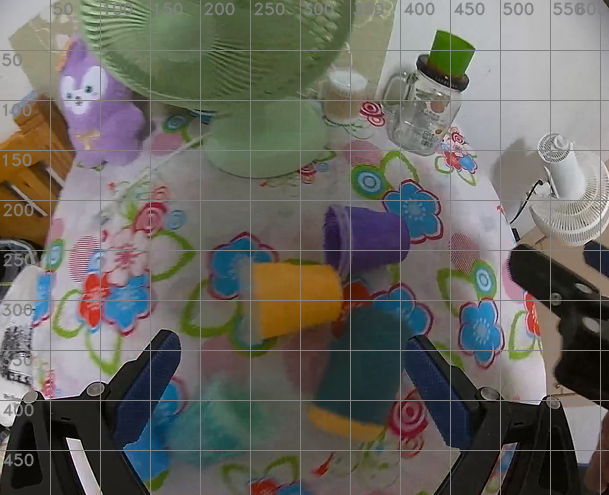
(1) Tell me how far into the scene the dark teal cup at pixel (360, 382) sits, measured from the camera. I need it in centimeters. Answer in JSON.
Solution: {"value_cm": 18.8}
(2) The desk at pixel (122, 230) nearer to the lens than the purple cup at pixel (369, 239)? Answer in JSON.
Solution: {"value": false}
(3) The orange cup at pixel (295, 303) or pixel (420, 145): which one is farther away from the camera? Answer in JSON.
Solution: {"value": "pixel (420, 145)"}
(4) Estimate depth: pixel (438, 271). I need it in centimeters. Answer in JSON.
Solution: {"value_cm": 28.9}
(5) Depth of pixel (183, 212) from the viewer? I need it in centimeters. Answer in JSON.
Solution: {"value_cm": 30.2}
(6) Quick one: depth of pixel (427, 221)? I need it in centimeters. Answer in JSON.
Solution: {"value_cm": 31.6}
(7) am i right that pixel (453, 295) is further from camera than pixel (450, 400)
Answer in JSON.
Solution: {"value": true}
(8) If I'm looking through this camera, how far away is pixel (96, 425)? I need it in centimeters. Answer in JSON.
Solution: {"value_cm": 4.5}
